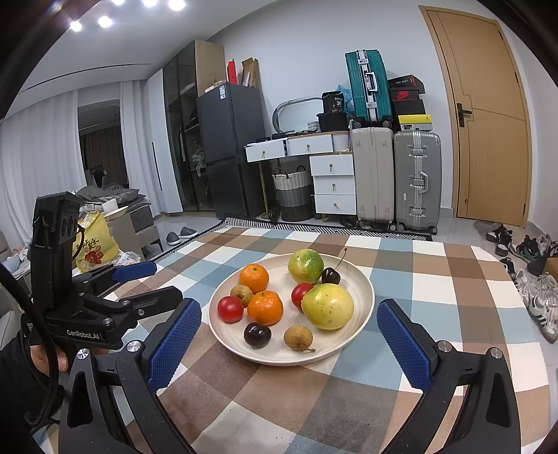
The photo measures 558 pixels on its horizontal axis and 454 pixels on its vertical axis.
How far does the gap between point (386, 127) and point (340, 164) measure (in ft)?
1.74

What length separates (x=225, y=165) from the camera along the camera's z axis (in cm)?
232.2

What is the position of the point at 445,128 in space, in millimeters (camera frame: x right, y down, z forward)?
(1560, -1128, 1489)

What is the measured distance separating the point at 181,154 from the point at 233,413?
136.44 inches

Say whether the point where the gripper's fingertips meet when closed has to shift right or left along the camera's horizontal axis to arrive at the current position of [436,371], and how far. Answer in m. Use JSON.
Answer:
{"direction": "right", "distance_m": 0.052}

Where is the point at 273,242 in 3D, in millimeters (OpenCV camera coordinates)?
(-37, 1, 521)

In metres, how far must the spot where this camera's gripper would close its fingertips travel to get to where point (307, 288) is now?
0.16

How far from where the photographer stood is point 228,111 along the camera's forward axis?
198.3cm

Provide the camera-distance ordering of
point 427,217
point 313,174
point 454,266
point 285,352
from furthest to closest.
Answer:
point 313,174 > point 427,217 > point 454,266 > point 285,352

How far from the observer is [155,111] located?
2.69 m

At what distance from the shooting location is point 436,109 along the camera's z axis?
1449mm

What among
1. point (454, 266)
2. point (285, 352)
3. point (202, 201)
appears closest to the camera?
point (285, 352)

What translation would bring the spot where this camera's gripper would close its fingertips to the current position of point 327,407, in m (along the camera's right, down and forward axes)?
(0.035, 0.120, 0.026)

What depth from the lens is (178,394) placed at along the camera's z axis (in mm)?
172

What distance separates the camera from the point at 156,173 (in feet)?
10.70

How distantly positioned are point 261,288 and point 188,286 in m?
0.16

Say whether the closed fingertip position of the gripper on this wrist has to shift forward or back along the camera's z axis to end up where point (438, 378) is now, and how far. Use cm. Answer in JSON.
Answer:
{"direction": "back", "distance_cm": 8.2}

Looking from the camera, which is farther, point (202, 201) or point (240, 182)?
point (202, 201)

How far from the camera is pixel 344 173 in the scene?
175.0cm

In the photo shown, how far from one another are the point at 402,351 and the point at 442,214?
95.42 inches

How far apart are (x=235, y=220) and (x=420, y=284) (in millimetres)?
2453

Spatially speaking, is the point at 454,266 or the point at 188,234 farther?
the point at 188,234

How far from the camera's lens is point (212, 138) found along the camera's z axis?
2.26 m

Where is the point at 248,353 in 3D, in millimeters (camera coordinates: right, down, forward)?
(-48, 129, 221)

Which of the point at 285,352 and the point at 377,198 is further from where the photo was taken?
the point at 377,198

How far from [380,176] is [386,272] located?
1494 millimetres

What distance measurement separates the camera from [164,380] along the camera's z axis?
2.46 inches
